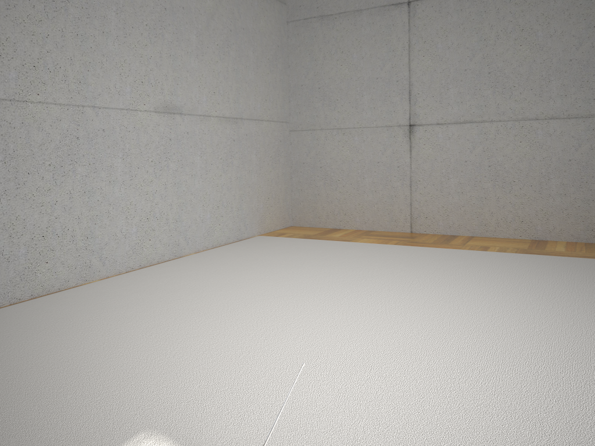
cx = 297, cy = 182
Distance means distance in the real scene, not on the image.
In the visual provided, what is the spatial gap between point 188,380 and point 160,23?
2.98 metres

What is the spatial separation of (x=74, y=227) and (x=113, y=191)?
1.31ft

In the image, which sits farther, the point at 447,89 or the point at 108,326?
the point at 447,89

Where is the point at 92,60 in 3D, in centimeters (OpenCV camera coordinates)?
(-139, -82, 348)

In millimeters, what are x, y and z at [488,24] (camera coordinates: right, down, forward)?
(1768, -1457, 4758)

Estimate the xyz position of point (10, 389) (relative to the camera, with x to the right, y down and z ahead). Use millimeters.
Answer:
(-1054, 763, 1888)

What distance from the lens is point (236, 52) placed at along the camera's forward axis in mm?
4937

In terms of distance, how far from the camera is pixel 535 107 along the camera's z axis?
182 inches

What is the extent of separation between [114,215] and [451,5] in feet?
11.8

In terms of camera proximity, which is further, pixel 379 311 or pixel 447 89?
pixel 447 89

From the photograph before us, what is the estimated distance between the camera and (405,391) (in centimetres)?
180

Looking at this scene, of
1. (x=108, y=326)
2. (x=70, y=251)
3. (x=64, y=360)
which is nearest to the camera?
(x=64, y=360)

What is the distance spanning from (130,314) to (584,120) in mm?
3971

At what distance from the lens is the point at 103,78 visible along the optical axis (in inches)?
140

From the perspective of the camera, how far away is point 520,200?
472 centimetres

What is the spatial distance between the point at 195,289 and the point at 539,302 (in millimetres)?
2005

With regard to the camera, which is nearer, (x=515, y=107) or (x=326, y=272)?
(x=326, y=272)

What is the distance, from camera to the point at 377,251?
4.32 meters

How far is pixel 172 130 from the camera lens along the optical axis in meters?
4.17

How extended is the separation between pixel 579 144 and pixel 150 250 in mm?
3716

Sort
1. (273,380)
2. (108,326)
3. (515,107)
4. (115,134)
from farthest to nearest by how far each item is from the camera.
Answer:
(515,107), (115,134), (108,326), (273,380)

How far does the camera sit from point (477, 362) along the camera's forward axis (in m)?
2.03

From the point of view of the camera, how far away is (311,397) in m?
1.77
